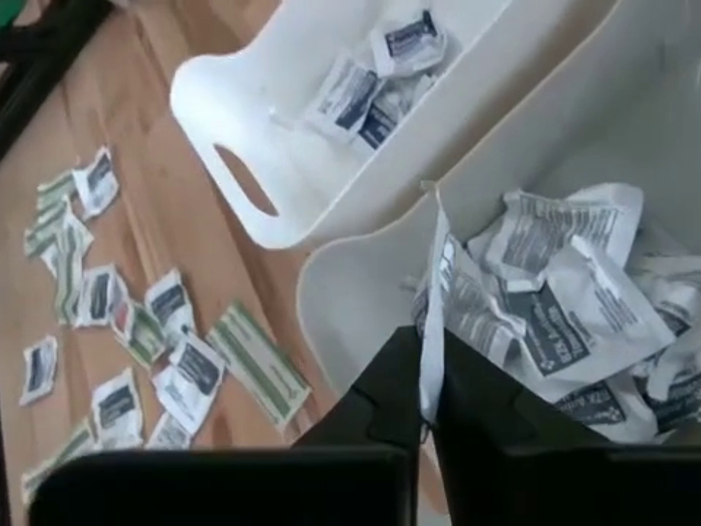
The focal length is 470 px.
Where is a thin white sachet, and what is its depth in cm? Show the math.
Pixel: (596, 214)
Edge pixels: (489, 243), (635, 232)
Apparent span = sqrt((635 - 489)**2 + (243 - 232)**2) = 146 px
True span ~ 5.7 cm
Depth = focal length * true span / apparent span = 470 * 5.7 / 146 = 18.3 cm
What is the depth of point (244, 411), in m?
0.28
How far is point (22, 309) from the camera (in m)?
0.45
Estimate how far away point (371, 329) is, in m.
0.19
